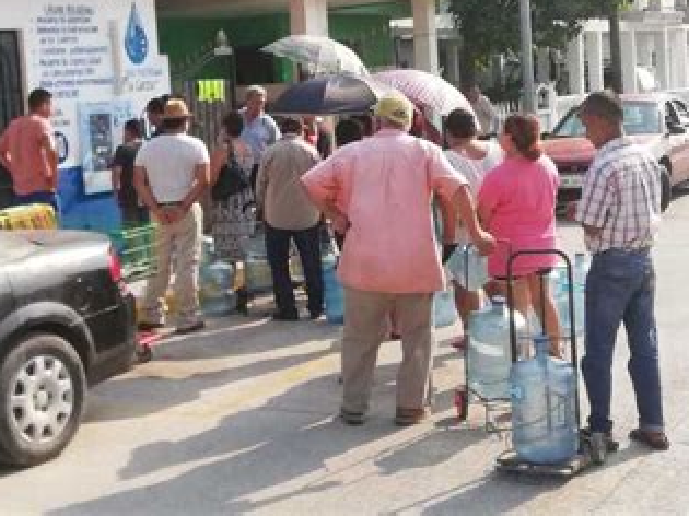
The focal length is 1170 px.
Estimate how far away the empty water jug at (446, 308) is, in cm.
859.4
